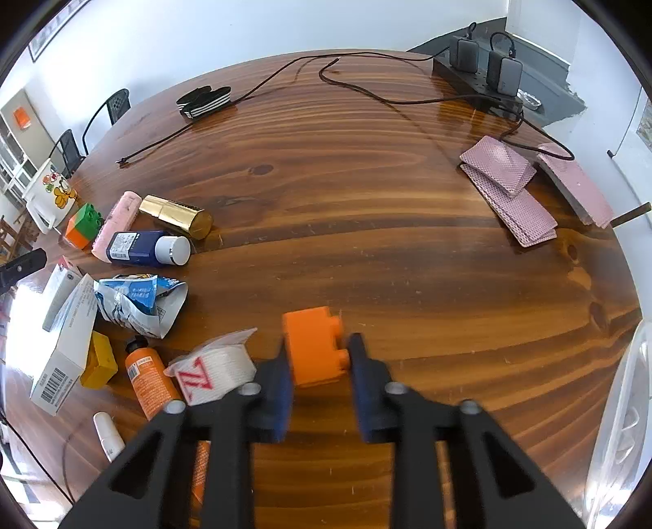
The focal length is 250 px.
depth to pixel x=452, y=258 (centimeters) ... 15
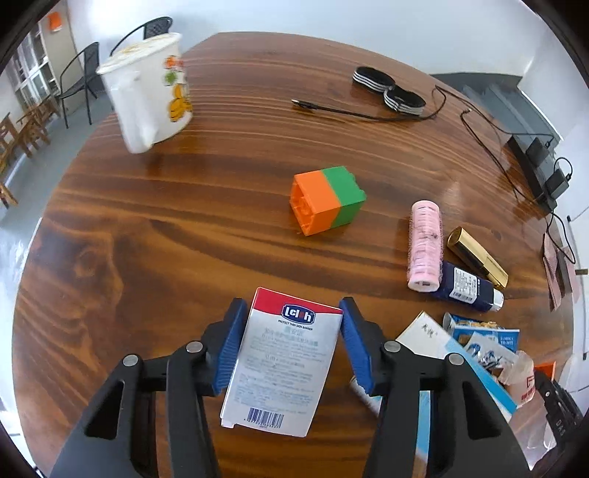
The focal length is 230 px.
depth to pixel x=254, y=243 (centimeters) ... 15
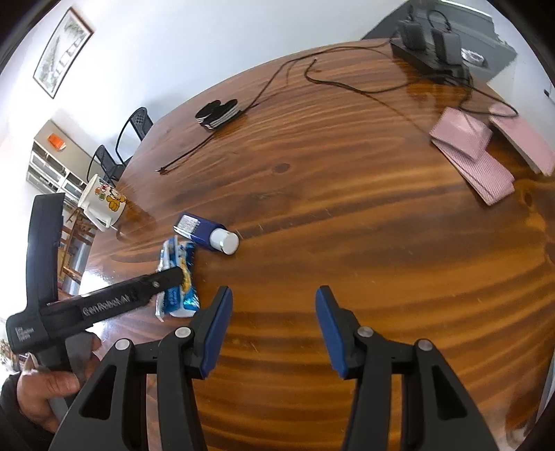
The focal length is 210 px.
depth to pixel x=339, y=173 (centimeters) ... 20
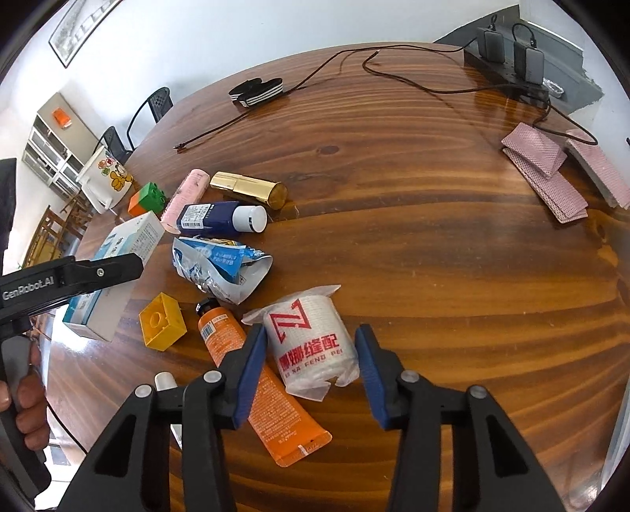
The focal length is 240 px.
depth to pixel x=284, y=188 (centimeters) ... 18
